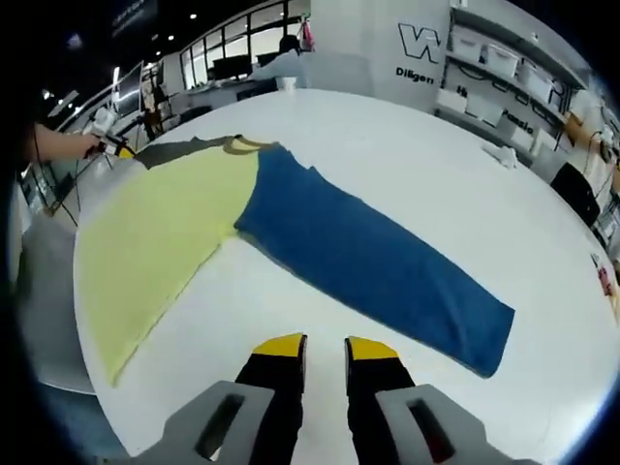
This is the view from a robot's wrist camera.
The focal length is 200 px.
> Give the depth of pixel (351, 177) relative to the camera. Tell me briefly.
Roughly 28.1 cm from the viewpoint.
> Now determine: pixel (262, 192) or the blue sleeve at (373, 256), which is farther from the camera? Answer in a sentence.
Pixel (262, 192) is the more distant one.
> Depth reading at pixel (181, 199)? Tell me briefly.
Maybe 25.0 cm.
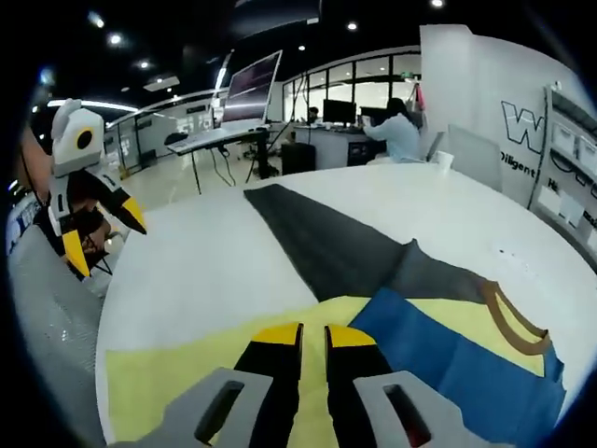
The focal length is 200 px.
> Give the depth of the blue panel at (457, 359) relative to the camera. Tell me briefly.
Roughly 10.5 cm from the viewpoint.
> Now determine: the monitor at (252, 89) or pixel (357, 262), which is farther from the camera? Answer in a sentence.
The monitor at (252, 89) is the more distant one.
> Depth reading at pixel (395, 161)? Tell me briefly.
Maybe 168.3 cm.
